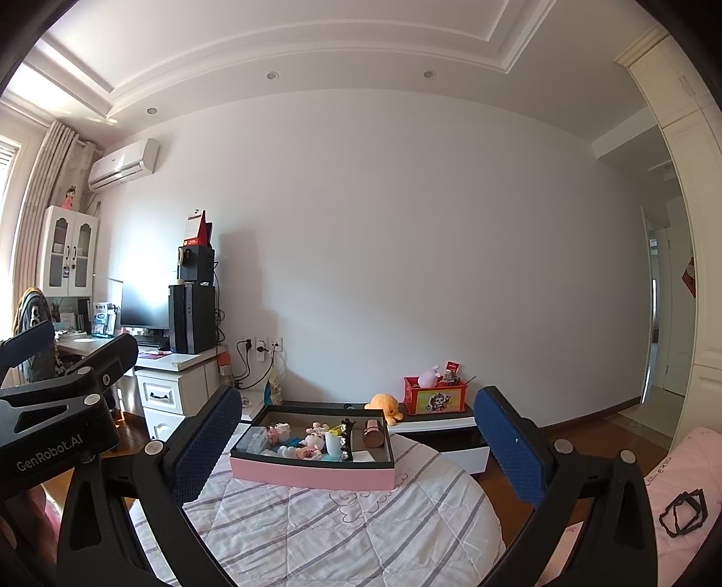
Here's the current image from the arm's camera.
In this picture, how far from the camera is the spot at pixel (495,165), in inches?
Somewhere near 63.2 in.

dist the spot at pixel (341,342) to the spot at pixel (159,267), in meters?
It's about 1.379 m.

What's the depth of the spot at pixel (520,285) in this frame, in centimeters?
162.0 cm from the camera.

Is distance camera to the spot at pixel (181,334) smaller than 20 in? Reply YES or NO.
NO.

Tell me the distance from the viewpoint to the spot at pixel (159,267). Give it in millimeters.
Looks like 1578 mm.

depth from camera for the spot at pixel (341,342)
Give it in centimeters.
Approximately 160.0 cm.

